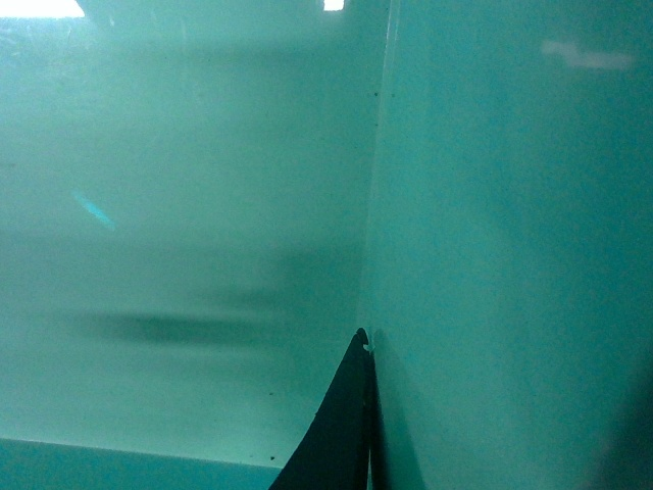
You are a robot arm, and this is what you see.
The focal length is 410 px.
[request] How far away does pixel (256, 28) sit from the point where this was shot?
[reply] 10.8 cm
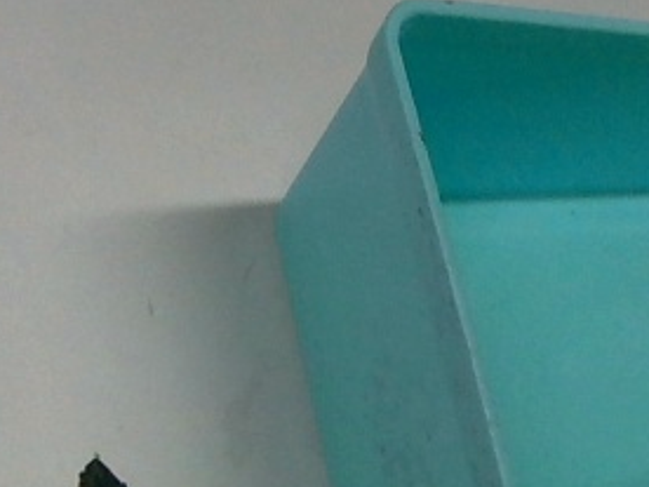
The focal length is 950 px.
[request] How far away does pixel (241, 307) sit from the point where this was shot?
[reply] 29.4 cm
